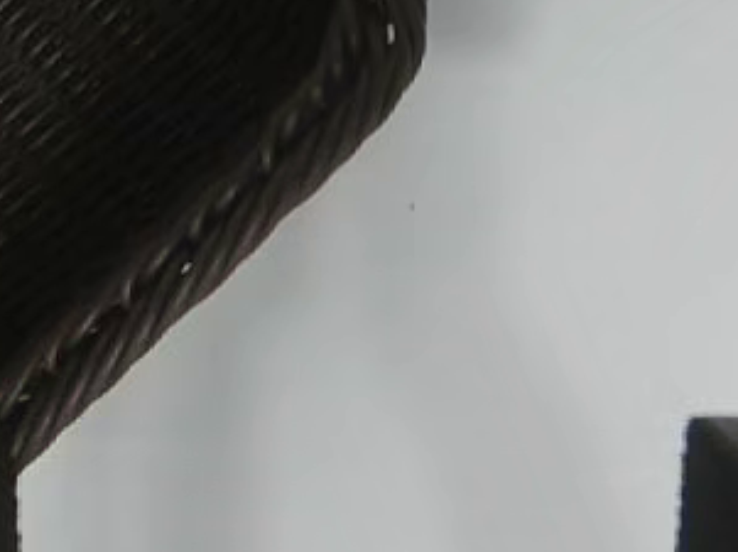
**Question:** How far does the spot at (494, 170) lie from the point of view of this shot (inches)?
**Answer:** Roughly 13.3 inches.

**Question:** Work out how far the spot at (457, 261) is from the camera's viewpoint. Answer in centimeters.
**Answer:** That's 34.1 centimeters.

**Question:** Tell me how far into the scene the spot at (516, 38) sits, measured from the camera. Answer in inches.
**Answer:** I'd estimate 13.2 inches.

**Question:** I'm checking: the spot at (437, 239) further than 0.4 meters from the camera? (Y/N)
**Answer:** N

